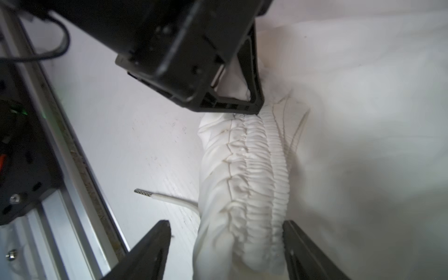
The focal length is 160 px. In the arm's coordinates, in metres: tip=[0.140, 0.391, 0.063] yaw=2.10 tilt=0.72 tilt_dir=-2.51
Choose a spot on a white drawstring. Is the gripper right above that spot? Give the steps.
White drawstring: at (169, 200)
Going straight down, the gripper lands at: (224, 228)
Error right in the picture ≈ -0.059 m
Error up in the picture ≈ 0.009 m
Picture right, in the arm's axes = (cos(yaw), sin(yaw)) = (cos(2.10), sin(2.10)) = (-0.505, 0.863)
Picture up, in the arm's axes = (-sin(yaw), cos(yaw)) = (-0.863, -0.505)
Move = error right × picture right + error up × picture up = -0.059 × (-0.505, 0.863) + 0.009 × (-0.863, -0.505) = (0.022, -0.055) m
Target = tip + move = (0.140, 0.391) + (0.022, -0.055) = (0.162, 0.336) m
Length of the move = √(0.022² + (-0.055)²) = 0.059 m
Lined up (within 0.02 m)? 0.059 ≥ 0.02, so no
